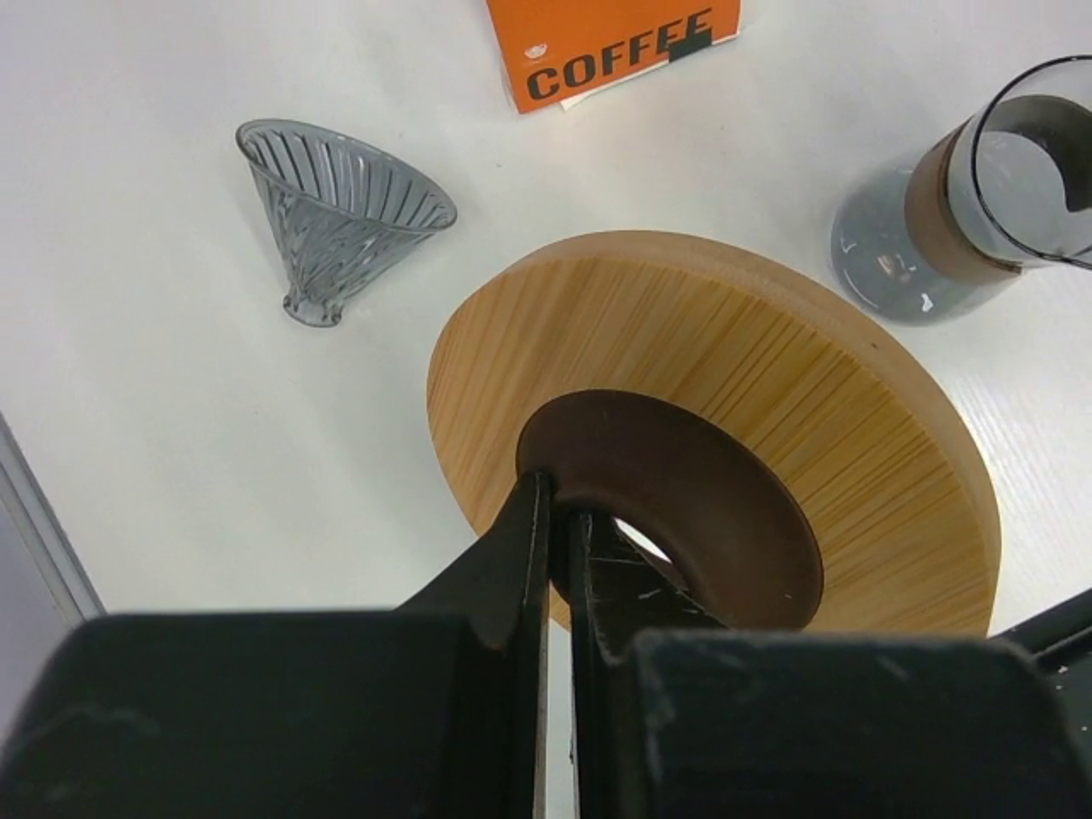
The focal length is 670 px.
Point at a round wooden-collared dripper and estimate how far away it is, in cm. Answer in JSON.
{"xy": [700, 325], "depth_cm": 10.3}
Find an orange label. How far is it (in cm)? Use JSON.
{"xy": [563, 46], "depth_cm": 32.5}
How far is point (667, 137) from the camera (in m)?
0.368
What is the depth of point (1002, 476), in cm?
35.5
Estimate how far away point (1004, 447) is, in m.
0.355
